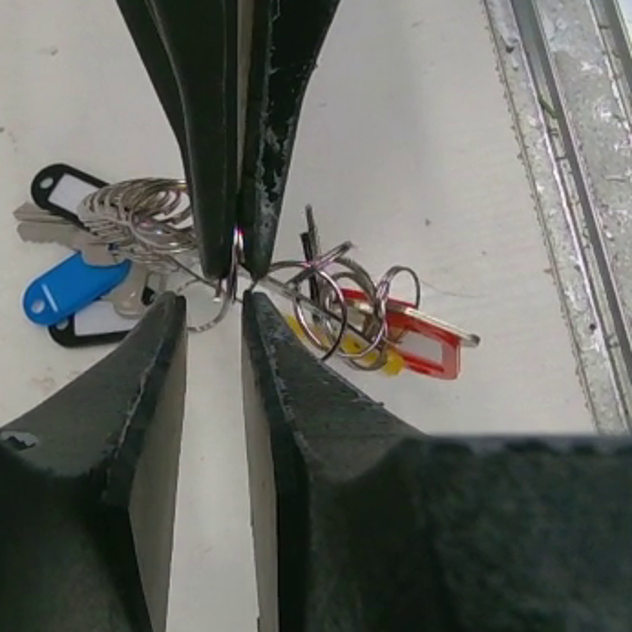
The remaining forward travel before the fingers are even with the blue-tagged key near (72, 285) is 8.4 centimetres.
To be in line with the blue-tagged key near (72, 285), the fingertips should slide 6.0 centimetres left.
